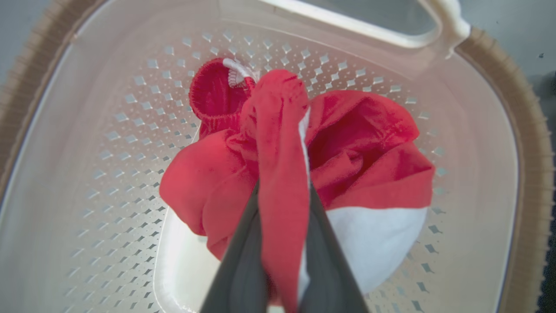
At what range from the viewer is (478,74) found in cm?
9.1

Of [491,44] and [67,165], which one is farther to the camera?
[67,165]

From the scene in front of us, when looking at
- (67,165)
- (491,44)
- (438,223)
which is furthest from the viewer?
(438,223)

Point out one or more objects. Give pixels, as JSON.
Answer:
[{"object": "garment", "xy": [360, 130]}]

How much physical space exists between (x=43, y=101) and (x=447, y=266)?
0.721ft

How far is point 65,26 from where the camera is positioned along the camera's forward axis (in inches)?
3.27

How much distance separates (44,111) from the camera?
0.086 meters

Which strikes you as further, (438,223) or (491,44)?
(438,223)

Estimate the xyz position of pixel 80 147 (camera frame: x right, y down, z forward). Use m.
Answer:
(-0.104, -0.002, 0.107)

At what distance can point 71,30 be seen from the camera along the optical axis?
3.34 inches

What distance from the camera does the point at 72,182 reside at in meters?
0.108

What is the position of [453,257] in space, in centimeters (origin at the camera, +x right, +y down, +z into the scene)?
(10.0, 6.0, 11.7)

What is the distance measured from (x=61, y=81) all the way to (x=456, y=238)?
214 mm

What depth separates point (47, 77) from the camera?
84 mm

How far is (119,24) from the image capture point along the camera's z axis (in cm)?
9.4

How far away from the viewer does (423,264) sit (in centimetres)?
13.3

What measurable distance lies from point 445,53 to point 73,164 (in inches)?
7.46

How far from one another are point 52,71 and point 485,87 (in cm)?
19.0
